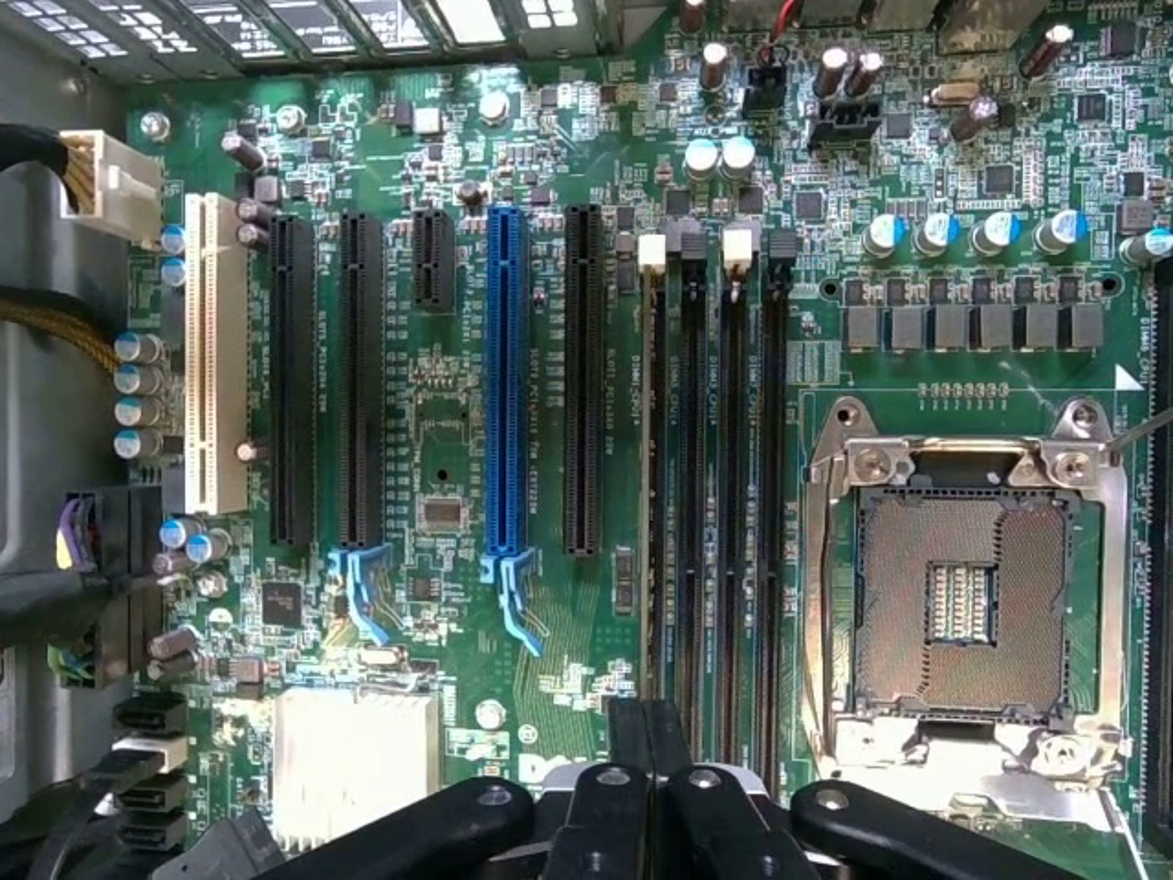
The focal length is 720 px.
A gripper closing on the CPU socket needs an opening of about 4.9 cm.
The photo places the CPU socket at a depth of 18.1 cm.
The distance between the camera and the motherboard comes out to 19.9 cm.
